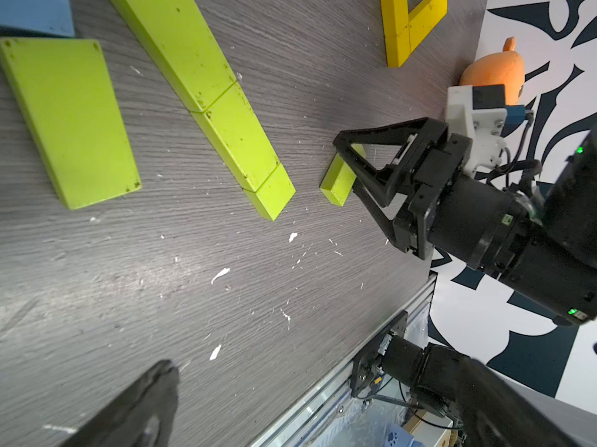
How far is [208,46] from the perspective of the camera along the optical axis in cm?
15.0

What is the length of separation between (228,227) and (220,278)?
0.036m

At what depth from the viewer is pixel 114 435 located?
2.87 inches

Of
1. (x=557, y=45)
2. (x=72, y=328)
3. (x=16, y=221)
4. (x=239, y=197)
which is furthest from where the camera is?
(x=557, y=45)

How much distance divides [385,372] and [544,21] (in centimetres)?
69.2

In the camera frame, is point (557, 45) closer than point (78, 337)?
No

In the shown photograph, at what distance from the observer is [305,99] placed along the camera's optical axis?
23.1 centimetres

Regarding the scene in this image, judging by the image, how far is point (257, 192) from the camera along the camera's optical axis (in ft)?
0.655

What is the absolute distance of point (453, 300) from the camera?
2.340 ft

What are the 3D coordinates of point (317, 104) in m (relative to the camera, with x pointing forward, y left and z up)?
(0.245, -0.017, 0.095)

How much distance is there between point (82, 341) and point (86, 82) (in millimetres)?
118

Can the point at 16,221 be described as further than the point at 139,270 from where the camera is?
No

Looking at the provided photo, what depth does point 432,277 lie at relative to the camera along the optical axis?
71.6 centimetres

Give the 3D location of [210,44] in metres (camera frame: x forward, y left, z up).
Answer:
(0.150, 0.045, 0.087)

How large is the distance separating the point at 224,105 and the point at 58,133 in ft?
0.252

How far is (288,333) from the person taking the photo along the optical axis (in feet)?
0.973

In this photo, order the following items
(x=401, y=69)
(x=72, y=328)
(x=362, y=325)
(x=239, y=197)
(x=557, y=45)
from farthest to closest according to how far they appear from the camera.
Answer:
1. (x=557, y=45)
2. (x=362, y=325)
3. (x=401, y=69)
4. (x=239, y=197)
5. (x=72, y=328)

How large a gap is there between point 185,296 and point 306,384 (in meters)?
0.222

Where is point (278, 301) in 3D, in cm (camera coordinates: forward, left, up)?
(27.2, 1.8, -6.7)

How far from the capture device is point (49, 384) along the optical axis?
150 mm

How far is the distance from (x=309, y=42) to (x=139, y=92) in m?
0.134

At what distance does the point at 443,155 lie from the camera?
0.635ft
